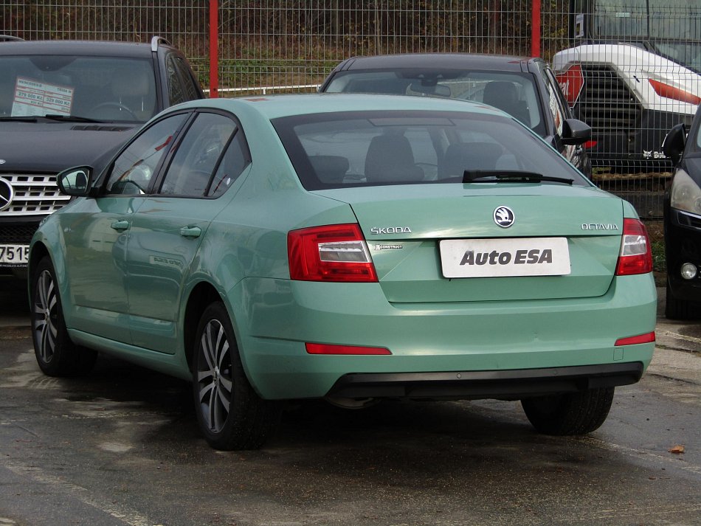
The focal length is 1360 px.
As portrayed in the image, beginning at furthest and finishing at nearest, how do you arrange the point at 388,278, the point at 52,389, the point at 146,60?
the point at 146,60 > the point at 52,389 > the point at 388,278

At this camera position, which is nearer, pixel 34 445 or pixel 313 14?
pixel 34 445

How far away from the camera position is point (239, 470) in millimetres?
5297

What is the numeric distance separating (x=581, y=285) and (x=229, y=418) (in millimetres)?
1513

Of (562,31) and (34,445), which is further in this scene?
(562,31)

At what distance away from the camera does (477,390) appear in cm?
505

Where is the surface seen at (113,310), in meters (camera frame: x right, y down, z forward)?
(-1.15, 0.23, 6.60)

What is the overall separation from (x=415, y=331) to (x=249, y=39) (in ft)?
36.4

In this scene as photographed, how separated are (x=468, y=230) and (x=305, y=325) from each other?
2.27 ft

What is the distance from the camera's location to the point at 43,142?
956cm

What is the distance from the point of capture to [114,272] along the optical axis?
6547 millimetres

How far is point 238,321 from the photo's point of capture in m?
5.28

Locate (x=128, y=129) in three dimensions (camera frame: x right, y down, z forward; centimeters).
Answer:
(-162, -97, 991)

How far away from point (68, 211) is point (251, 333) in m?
2.49

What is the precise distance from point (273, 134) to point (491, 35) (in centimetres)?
1044

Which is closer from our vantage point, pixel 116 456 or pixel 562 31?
pixel 116 456

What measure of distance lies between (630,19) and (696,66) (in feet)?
3.08

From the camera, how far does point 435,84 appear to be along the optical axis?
34.4 ft

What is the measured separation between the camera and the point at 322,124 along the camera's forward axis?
5.80 m

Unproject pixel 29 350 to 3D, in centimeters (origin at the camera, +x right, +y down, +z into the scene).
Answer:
(-199, 54, 842)

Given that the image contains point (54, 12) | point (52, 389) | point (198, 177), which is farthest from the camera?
point (54, 12)

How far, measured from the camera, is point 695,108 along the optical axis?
15516mm

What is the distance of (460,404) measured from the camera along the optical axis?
6750 millimetres
